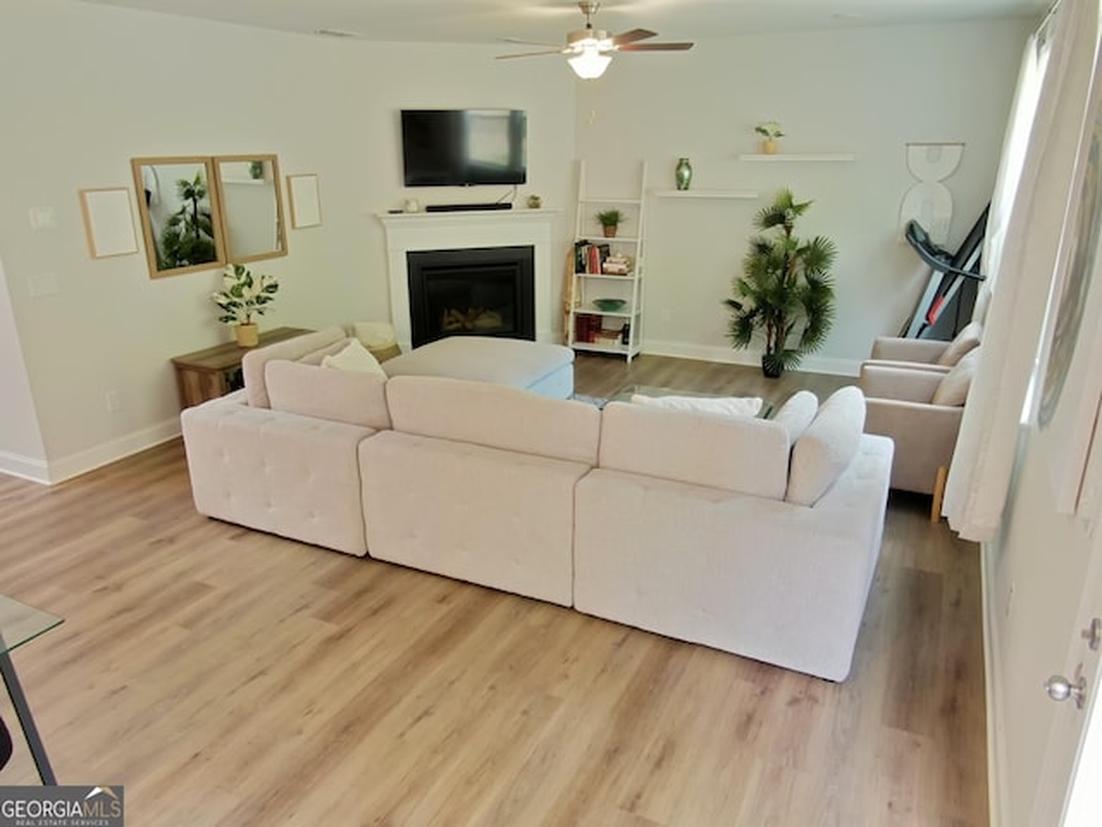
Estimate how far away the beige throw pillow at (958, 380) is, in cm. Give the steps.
Edge pixels: (977, 346), (957, 406)
Physical size ≈ 32.9 cm
Size in the image = √((977 - 957)² + (406 - 346)²) = 63 px
Focal length ≈ 750 px
Distance from the camera = focal length · physical size / size in the image = 750 · 32.9 / 63 = 391.7 cm
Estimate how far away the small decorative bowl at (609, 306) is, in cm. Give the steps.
Edge pixels: (593, 303), (626, 303)
Physical size ≈ 30.3 cm
Size in the image = 626 - 593 = 33 px
Distance from the camera = focal length · physical size / size in the image = 750 · 30.3 / 33 = 688.6 cm
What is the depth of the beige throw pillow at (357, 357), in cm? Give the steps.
Edge pixels: (320, 364), (384, 373)
Physical size ≈ 32.9 cm
Size in the image = √((384 - 320)² + (373 - 364)²) = 65 px
Distance from the camera = focal length · physical size / size in the image = 750 · 32.9 / 65 = 379.6 cm
